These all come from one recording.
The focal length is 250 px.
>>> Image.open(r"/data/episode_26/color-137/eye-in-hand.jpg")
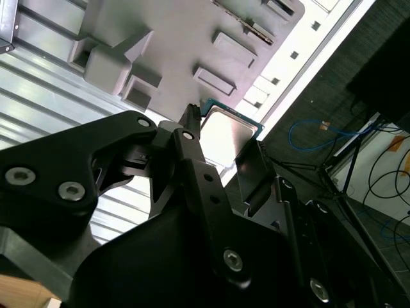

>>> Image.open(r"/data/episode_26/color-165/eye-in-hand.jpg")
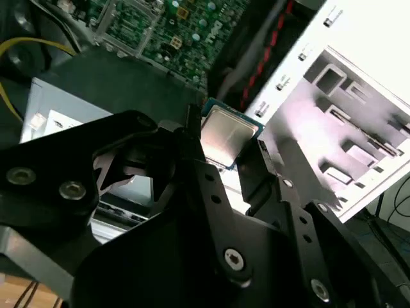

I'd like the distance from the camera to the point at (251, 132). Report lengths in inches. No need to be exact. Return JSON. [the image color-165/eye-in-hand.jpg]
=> {"estimate_in": 6}
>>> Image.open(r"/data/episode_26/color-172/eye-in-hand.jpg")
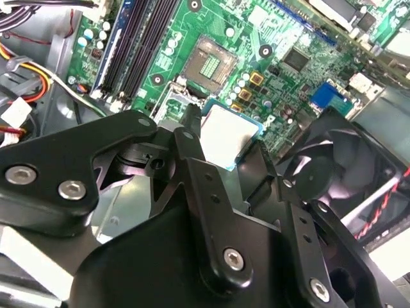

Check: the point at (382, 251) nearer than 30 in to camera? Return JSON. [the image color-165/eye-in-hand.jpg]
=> {"estimate": false}
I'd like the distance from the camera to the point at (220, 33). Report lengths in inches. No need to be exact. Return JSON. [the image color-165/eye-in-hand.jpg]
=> {"estimate_in": 12}
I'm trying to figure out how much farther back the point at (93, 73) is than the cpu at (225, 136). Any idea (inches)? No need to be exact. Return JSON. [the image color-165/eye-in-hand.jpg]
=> {"estimate_in": 3}
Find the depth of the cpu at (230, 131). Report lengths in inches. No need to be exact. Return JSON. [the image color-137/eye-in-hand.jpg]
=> {"estimate_in": 6}
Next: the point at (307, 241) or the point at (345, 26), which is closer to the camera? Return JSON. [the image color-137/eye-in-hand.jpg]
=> {"estimate": "point at (307, 241)"}
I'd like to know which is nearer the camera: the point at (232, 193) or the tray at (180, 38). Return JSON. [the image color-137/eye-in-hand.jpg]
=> {"estimate": "tray at (180, 38)"}
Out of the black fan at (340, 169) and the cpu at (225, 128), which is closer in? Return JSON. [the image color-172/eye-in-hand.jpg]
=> {"estimate": "cpu"}
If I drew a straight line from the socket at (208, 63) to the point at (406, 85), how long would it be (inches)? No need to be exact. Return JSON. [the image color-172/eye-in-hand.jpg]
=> {"estimate_in": 6}
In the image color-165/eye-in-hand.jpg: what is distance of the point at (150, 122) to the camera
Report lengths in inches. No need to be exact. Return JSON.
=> {"estimate_in": 4}
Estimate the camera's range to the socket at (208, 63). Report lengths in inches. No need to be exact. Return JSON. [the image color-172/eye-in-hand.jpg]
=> {"estimate_in": 9}
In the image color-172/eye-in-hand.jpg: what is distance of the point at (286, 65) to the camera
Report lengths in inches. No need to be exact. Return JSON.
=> {"estimate_in": 9}
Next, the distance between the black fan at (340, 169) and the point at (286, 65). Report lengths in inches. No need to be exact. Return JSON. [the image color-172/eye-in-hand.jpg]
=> {"estimate_in": 5}
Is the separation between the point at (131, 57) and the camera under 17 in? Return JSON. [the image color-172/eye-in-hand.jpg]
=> {"estimate": true}
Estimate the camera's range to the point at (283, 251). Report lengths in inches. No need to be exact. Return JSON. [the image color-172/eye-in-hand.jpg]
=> {"estimate_in": 3}
